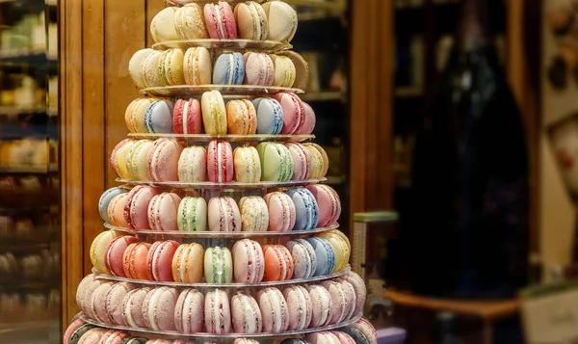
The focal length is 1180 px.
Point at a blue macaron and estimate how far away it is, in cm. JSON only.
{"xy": [304, 209], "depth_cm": 117.4}
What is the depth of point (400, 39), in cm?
67.6
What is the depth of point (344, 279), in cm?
120.5
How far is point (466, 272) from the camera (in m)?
0.67
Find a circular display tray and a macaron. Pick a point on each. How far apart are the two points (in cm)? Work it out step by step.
Circular display tray: pixel (223, 334), depth ~ 112.9 cm
Macaron: pixel (248, 261), depth ~ 114.1 cm
Gap across the image ~ 7.3 cm
Depth gap = 114.1 - 112.9 = 1.2 cm
Straight-line distance = sqrt(gap across the image**2 + depth gap**2) = sqrt(7.3**2 + 1.2**2) = 7.4 cm
